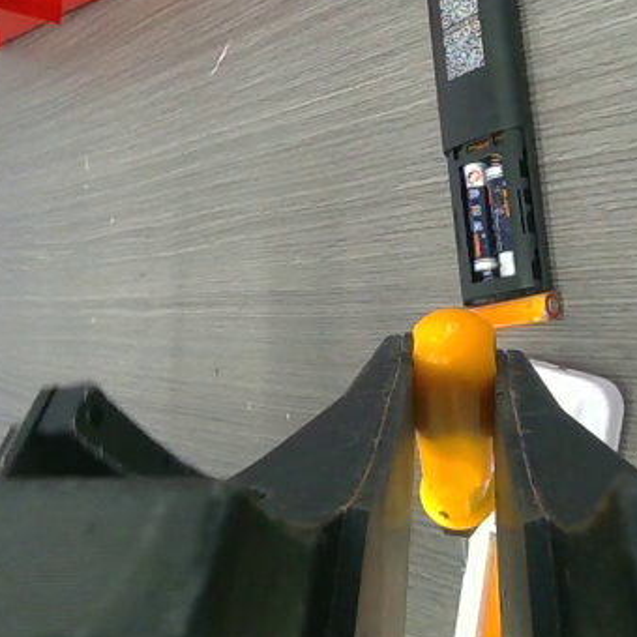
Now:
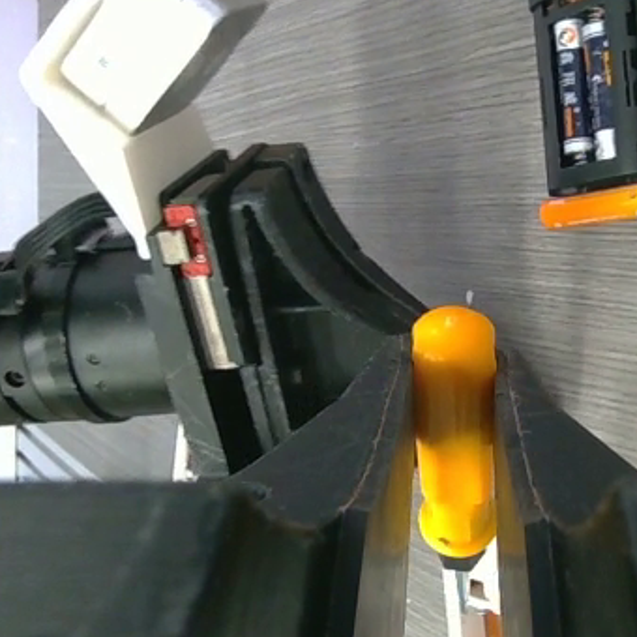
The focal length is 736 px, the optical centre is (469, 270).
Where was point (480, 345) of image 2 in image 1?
moved
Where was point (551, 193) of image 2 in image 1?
[465, 304]
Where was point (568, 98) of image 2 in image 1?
[476, 226]
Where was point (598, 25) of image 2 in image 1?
[498, 168]
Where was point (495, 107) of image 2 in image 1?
[418, 231]
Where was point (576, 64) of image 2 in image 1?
[481, 199]
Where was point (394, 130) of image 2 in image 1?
[331, 249]
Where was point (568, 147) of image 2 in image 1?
[477, 265]
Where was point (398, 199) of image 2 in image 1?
[335, 309]
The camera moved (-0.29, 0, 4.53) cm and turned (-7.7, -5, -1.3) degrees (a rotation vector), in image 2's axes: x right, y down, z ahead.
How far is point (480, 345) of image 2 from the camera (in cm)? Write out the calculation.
In image 1: it moved, so can't triangulate
Estimated depth ~ 13.6 cm
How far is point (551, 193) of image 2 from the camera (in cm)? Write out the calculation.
In image 1: (465, 304)
Lens distortion: small
Corrected for the turn = (465, 304) rotated by (7.7, 5, 1.3) degrees = (530, 205)
Parallax in x = 530 - 551 = -21 px
Pixels from centre = 530 - 469 = 61 px
Depth = (focal length * move right - pixels from centre * move ahead) / parallax = (736 * (-0.29) - 61 * 4.53) / (-21) = (-213.44 - 276.33) / (-21) = -489.77 / (-21) = 23.3 cm
